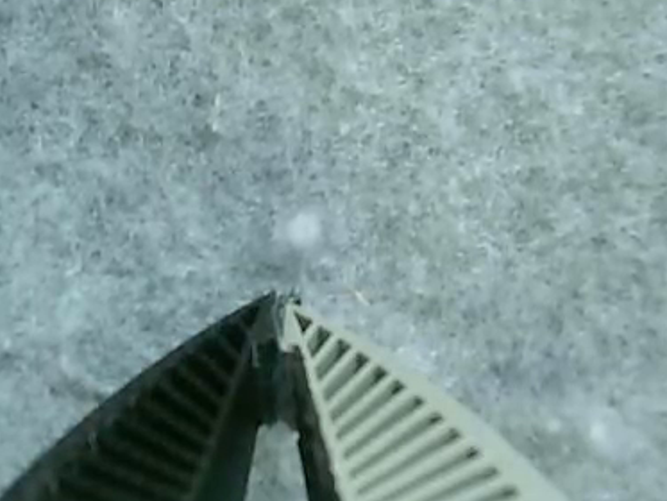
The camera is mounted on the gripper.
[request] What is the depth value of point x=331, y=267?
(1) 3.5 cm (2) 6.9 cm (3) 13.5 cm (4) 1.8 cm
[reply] 3
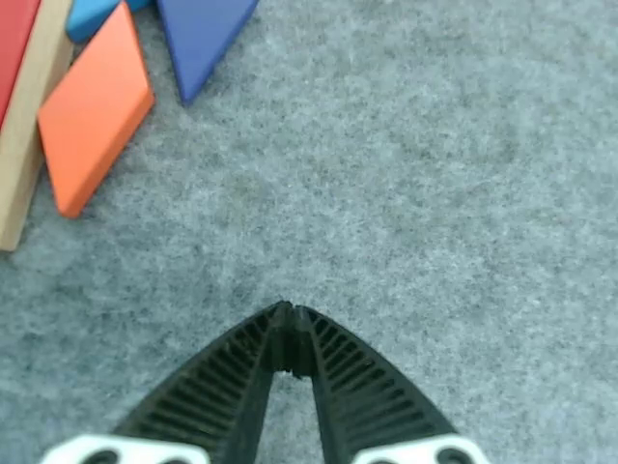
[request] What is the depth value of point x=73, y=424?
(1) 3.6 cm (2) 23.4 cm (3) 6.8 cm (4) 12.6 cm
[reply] 4
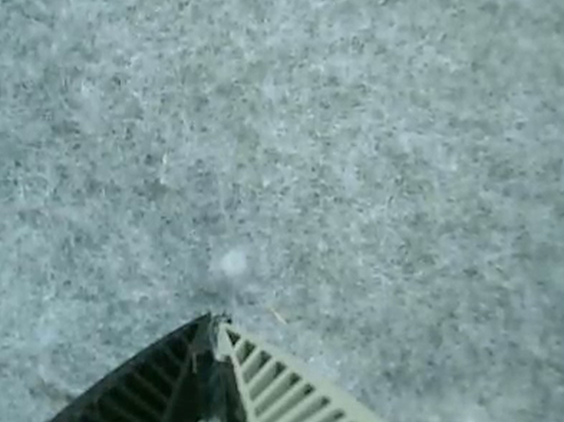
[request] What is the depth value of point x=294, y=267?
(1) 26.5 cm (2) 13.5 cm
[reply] 2
